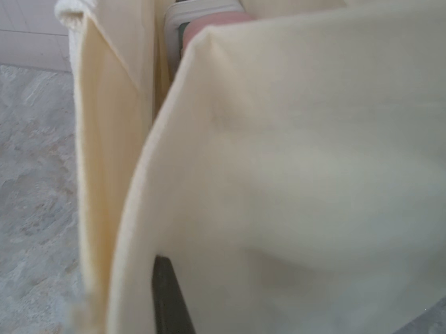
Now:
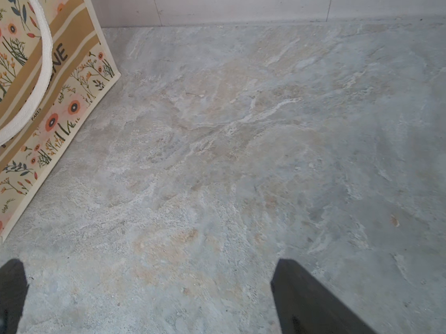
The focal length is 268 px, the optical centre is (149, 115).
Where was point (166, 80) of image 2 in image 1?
[61, 133]
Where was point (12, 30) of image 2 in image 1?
moved
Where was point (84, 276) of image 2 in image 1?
out of view
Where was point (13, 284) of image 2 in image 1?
on the gripper
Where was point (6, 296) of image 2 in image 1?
on the gripper
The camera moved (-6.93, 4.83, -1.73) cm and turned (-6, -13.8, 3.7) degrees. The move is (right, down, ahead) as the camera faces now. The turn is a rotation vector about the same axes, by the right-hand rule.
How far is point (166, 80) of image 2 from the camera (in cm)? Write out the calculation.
In image 1: (61, 133)
Lens distortion: small
Corrected for the turn = (61, 133) rotated by (6, 13.8, -3.7) degrees = (129, 108)
Disparity in x = 129 − 166 = -37 px
Pixels from centre = 129 − 149 = -20 px
Depth = (focal length × move right − pixels from centre × move ahead) ÷ disparity = (268 × (-6.93) − (-20) × (-1.73)) ÷ (-37) = (-1857.24 − 34.6) ÷ (-37) = -1891.84 ÷ (-37) = 51.1 cm
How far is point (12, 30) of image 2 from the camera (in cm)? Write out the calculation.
In image 1: it moved, so can't triangulate
Depth ≈ 32.3 cm
